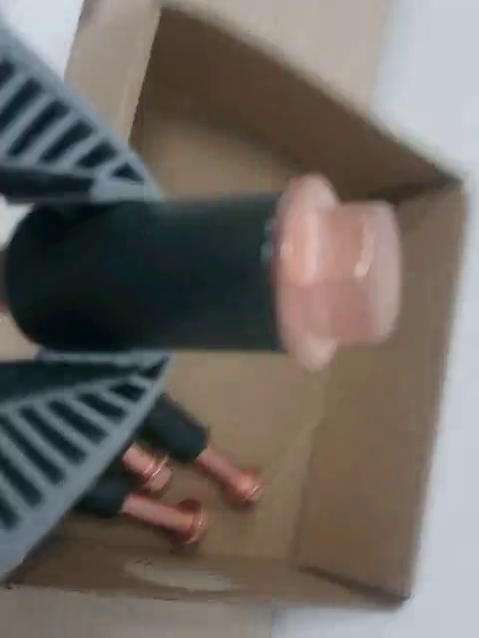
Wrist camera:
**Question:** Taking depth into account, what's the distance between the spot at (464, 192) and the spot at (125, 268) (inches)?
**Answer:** 9.8

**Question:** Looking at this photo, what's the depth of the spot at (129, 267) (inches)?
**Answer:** 2.9

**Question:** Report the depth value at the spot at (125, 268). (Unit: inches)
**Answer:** 2.9

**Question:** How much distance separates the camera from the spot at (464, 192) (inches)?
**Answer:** 10.2

